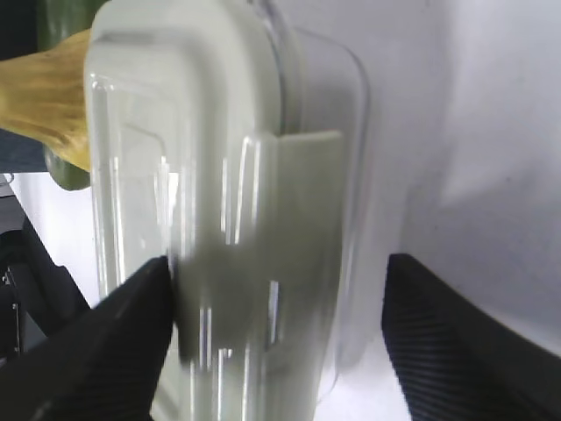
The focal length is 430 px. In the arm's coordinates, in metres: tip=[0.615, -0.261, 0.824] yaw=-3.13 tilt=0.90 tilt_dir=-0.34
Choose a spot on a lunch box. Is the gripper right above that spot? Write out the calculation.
Lunch box: pixel (219, 219)
Spot straight below the gripper: (278, 284)
Error right in the image ~ 0.012 m (measured in the arm's xy plane; from this camera angle, the point appears left of the landing spot)
Error up in the image ~ 0.025 m
Image right, in the arm's axes = (cos(yaw), sin(yaw)) = (cos(-3.13), sin(-3.13)) = (-1.000, -0.012)
Image up, in the arm's axes = (-sin(yaw), cos(yaw)) = (0.012, -1.000)
Move = error right * image right + error up * image up = 0.012 * (-1.000, -0.012) + 0.025 * (0.012, -1.000) = (-0.012, -0.025) m
Goal = tip + move = (0.615, -0.261) + (-0.012, -0.025) = (0.603, -0.286) m
Length of the move = sqrt((-0.012)**2 + (-0.025)**2) = 0.028 m
Lined up (within 0.02 m)? 0.028 >= 0.02, so no
